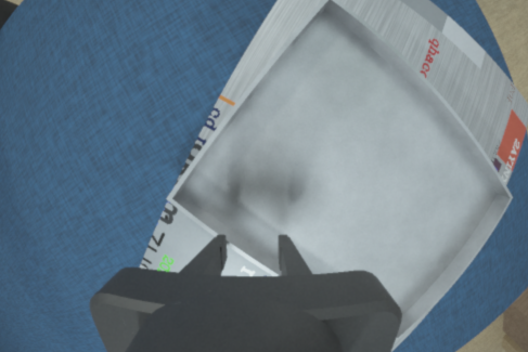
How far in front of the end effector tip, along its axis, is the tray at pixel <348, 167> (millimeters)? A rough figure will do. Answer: 23 millimetres.
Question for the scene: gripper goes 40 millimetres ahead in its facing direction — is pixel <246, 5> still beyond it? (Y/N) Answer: N.
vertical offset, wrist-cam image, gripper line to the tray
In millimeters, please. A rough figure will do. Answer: Up: 52 millimetres.
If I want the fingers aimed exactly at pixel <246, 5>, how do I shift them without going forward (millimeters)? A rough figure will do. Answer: Left: 6 millimetres and up: 179 millimetres.
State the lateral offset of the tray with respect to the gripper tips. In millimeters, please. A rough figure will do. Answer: Right: 72 millimetres.
